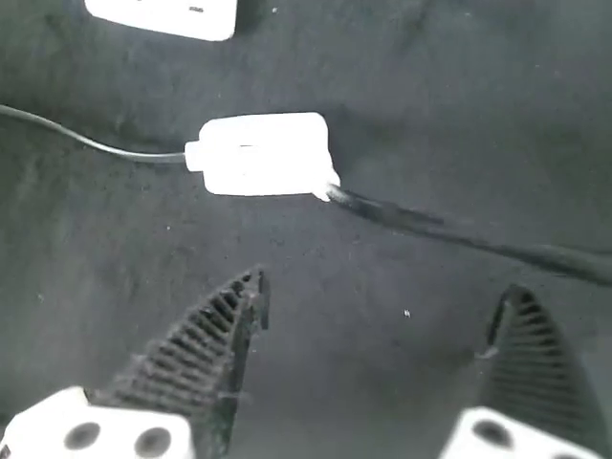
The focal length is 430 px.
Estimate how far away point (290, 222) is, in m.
0.200
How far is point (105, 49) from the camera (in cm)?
16.9
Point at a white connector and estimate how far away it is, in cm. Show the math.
Position in the image: (253, 155)
Endpoints: (185, 157), (330, 157)
Size in the image = 330 − 185 = 145 px
True size ≈ 5.9 cm
Distance = focal length × true size / size in the image = 430 × 5.9 / 145 = 17.5 cm
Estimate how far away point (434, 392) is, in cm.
24.5
